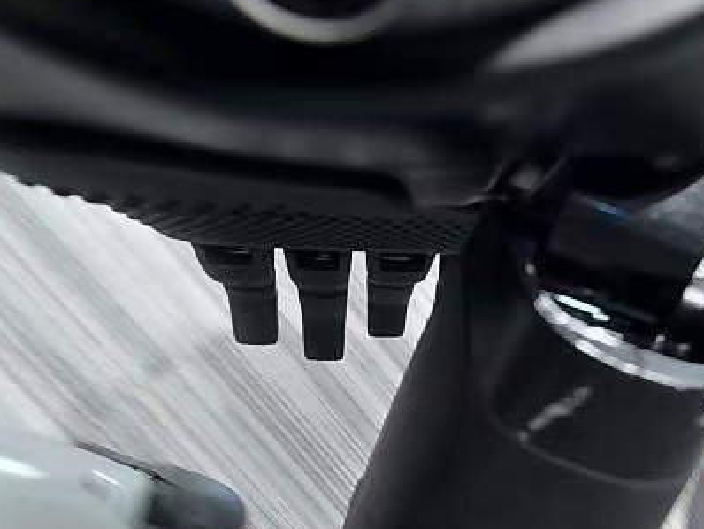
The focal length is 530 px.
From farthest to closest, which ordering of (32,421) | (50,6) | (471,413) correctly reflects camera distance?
1. (32,421)
2. (471,413)
3. (50,6)

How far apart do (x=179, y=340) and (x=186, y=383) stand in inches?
1.75

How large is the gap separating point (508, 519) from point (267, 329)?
98mm

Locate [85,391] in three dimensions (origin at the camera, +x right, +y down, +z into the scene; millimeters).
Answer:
(-258, 125, 525)

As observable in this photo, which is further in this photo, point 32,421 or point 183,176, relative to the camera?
point 32,421

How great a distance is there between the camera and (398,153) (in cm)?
6.2

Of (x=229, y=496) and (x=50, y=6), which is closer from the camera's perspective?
(x=50, y=6)

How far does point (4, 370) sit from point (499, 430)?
1.884ft

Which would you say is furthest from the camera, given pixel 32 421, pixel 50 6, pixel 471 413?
pixel 32 421

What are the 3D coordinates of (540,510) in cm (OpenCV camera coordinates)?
(2.5, 3.3, 6.7)

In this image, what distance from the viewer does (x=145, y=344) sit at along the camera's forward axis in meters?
0.55

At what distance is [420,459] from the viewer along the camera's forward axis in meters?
0.08

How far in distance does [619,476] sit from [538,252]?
30 mm

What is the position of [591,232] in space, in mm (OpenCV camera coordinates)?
(29, -4, 65)

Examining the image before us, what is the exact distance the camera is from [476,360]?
2.76 inches

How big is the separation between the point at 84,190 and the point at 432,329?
4.9 centimetres

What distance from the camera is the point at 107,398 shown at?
0.53m

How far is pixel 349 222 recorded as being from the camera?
0.08 metres

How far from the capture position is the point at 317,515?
0.55 m

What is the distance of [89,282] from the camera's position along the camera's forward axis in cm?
55.7

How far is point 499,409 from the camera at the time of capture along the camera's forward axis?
0.220 ft

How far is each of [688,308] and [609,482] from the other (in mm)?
25

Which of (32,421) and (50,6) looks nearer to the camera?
(50,6)
